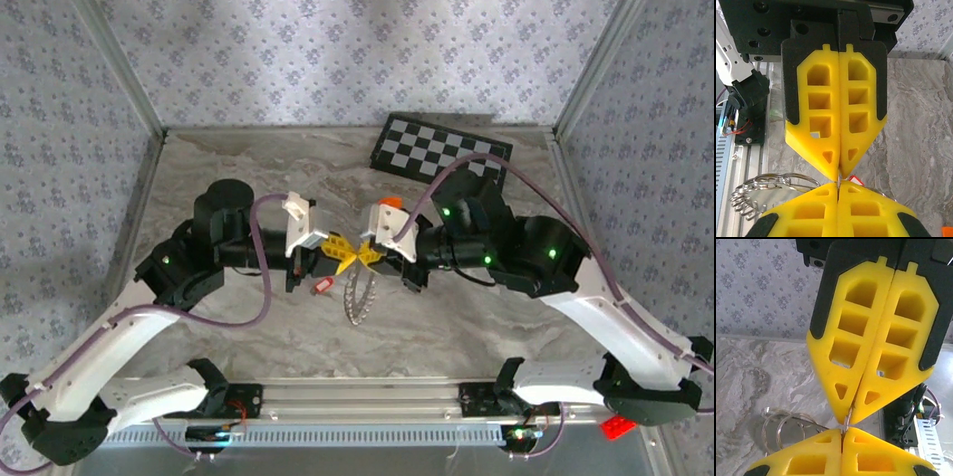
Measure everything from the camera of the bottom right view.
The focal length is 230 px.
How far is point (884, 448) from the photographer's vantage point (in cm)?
7.3

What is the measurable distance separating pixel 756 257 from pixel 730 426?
477 millimetres

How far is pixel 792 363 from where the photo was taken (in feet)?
2.23

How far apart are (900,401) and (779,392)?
0.992 ft

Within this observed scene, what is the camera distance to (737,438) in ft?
1.62

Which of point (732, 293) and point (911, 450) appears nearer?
point (911, 450)

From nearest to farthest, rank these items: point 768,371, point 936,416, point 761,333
point 936,416, point 768,371, point 761,333

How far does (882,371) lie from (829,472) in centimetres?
5.2

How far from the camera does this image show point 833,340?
8.8 centimetres

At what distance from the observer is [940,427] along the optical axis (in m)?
0.53

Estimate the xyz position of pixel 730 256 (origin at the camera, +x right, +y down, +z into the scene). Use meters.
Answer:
(-0.310, -0.301, 0.680)

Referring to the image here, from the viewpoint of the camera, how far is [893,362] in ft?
0.30

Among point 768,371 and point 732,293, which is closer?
point 768,371

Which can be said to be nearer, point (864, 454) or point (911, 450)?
point (864, 454)

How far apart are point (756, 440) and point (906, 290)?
19.49 inches

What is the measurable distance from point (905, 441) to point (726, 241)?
711mm

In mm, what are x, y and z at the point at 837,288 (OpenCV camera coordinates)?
(1, -26, 86)

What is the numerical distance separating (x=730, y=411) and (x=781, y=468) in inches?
21.43

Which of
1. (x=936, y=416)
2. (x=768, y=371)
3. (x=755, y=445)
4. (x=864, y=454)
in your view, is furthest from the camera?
(x=768, y=371)

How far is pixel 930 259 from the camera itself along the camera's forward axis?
84 mm

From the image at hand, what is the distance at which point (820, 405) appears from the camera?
566mm

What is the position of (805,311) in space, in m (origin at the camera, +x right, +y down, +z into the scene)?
(-0.099, -0.155, 0.780)

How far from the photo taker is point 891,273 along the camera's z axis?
85 millimetres
